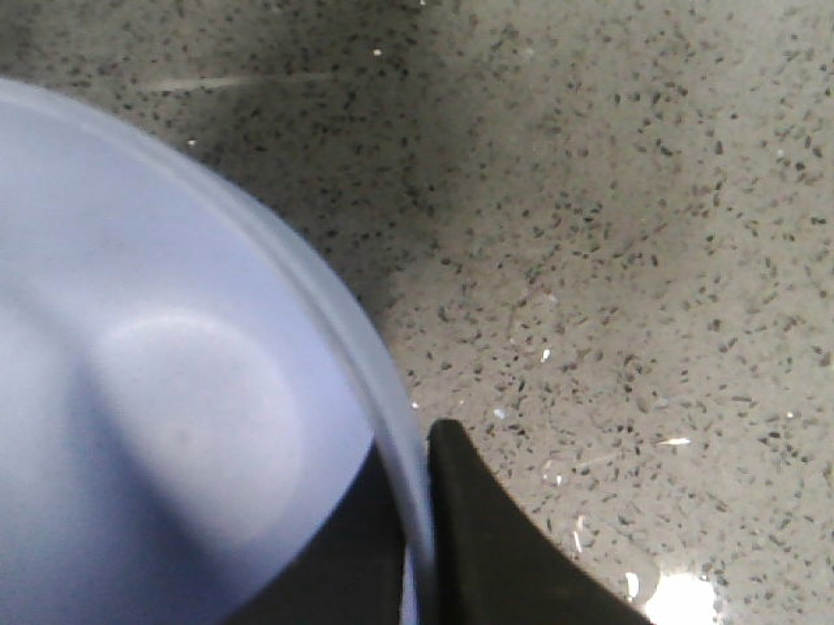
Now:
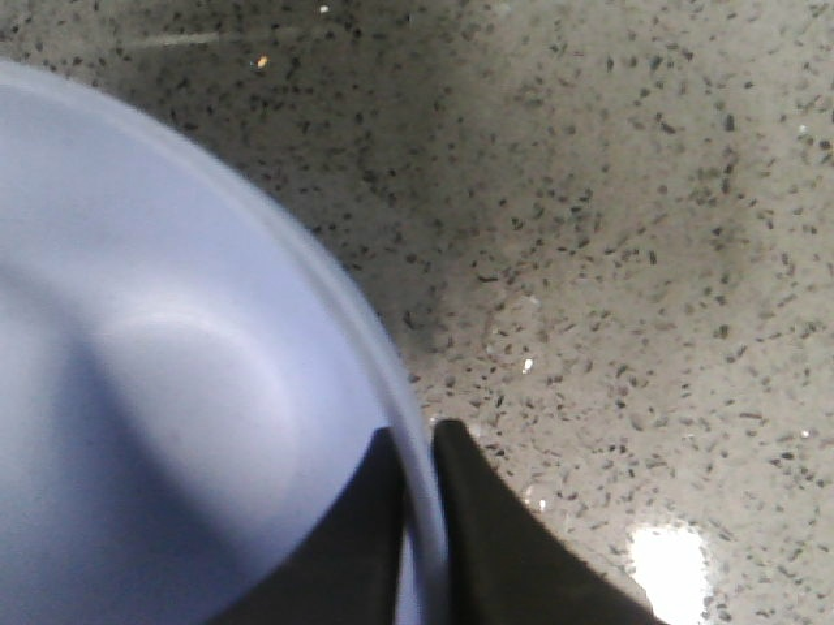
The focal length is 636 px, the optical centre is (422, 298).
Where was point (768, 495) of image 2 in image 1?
[758, 470]
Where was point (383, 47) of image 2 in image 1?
[426, 84]
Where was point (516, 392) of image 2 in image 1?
[536, 378]
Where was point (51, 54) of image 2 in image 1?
[143, 87]
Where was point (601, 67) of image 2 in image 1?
[610, 101]
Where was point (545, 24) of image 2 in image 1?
[563, 65]
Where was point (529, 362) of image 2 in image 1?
[547, 352]
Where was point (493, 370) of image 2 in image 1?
[515, 358]
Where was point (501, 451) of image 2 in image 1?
[522, 430]
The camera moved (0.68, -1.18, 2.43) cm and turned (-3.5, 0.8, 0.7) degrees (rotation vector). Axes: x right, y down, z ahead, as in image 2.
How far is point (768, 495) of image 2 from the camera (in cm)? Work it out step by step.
Same point in image 1: (758, 470)
Lens distortion: small
Corrected for the turn = (758, 470) rotated by (3.5, -0.8, -0.7) degrees = (744, 424)
Parallax in y = 424 − 495 = -71 px
Pixels from centre = 424 − 298 = 126 px
Depth = (focal length × move down − pixels from centre × move ahead) / parallax = (636 × (-1.18) − 126 × 2.43) / (-71) = (-750.48 − 306.18) / (-71) = -1056.66 / (-71) = 14.9 cm
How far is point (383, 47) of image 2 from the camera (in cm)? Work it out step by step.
Same point in image 1: (426, 84)
Lens distortion: small
Corrected for the turn = (426, 84) rotated by (3.5, -0.8, -0.7) degrees = (414, 40)
Parallax in x = 414 − 383 = 31 px
Pixels from centre = 414 − 422 = -8 px
Depth = (focal length × move right − pixels from centre × move ahead) / parallax = (636 × 0.68 − (-8) × 2.43) / 31 = (432.48 − (-19.44)) / 31 = 451.92 / 31 = 14.6 cm
